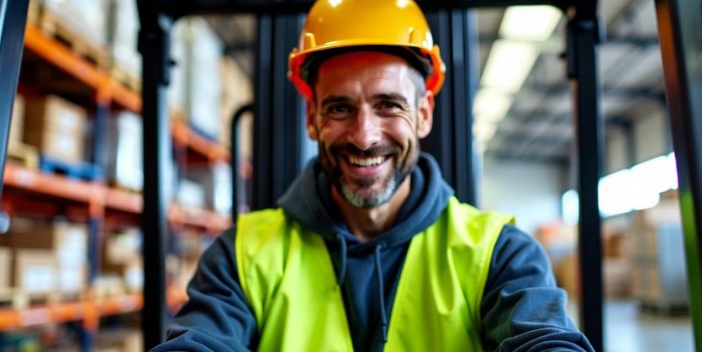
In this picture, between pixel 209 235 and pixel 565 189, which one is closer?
pixel 209 235

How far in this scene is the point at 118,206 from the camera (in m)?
4.90

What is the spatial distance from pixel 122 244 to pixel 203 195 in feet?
7.45

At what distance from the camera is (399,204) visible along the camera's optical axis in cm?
191

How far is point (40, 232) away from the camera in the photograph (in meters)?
3.98

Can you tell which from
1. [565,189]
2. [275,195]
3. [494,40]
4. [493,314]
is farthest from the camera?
[565,189]

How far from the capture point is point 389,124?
1753 mm

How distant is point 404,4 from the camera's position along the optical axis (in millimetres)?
1757

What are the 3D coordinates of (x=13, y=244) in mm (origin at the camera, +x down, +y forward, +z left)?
(460, 4040, 2267)

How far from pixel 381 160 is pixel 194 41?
4.79 metres

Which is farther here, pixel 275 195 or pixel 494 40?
pixel 494 40

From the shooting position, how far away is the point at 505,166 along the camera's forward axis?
77.2 ft

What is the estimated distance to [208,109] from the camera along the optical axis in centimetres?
681

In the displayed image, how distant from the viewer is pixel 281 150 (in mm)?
2509

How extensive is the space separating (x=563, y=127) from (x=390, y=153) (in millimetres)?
18360

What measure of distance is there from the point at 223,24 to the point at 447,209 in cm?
908

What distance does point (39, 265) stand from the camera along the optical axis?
383 cm

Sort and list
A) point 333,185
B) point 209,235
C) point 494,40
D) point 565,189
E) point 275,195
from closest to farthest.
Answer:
point 333,185
point 275,195
point 209,235
point 494,40
point 565,189

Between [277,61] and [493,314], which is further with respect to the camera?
[277,61]

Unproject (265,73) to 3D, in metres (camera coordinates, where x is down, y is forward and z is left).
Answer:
(-0.44, 2.57, 0.37)

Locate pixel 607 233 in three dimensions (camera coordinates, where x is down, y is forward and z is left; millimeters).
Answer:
(1457, 14879, -6492)

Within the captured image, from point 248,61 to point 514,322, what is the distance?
37.8 ft

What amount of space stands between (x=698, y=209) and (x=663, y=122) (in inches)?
646
